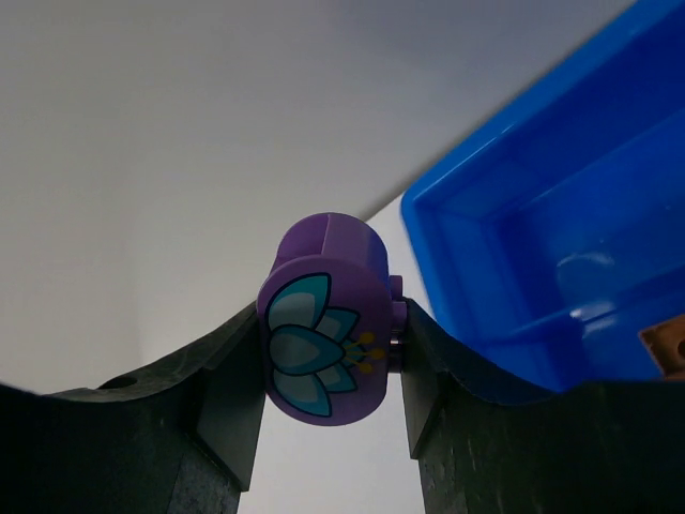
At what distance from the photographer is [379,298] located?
0.114 m

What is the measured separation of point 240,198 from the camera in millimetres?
328

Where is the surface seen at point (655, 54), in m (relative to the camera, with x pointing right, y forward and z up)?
(0.124, 0.169, 0.081)

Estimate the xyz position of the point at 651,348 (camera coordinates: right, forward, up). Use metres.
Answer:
(0.142, 0.197, -0.045)

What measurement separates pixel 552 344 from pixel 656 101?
0.137m

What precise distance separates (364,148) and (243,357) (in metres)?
0.230

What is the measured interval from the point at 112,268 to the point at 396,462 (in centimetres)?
30.0

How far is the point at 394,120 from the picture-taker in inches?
11.32

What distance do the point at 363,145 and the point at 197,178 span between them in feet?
0.396

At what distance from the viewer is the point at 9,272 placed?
362 millimetres

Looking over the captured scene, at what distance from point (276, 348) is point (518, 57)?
239mm

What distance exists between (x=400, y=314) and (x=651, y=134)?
0.620 feet

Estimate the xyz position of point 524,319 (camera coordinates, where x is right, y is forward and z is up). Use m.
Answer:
(0.103, 0.249, -0.039)

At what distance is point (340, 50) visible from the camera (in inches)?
8.91

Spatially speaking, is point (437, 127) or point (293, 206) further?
point (293, 206)

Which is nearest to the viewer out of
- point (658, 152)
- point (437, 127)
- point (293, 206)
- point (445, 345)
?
point (445, 345)

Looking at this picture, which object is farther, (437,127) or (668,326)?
(437,127)

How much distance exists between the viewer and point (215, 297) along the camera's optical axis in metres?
0.489

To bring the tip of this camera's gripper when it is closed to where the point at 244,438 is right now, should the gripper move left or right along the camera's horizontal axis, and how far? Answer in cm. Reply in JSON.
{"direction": "left", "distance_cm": 2.2}

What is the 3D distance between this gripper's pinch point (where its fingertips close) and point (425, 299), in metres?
0.186

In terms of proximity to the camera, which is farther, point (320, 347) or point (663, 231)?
point (663, 231)

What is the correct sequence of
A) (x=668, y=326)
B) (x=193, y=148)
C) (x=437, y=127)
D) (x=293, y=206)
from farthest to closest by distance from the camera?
(x=293, y=206)
(x=437, y=127)
(x=193, y=148)
(x=668, y=326)

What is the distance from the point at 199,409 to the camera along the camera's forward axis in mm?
76

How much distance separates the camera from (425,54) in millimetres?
242

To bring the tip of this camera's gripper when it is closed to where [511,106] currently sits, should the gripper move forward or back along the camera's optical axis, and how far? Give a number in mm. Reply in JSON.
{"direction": "forward", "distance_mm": 46}

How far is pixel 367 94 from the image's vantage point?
260mm

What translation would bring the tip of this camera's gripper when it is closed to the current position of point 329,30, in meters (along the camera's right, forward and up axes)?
(-0.006, 0.065, 0.134)
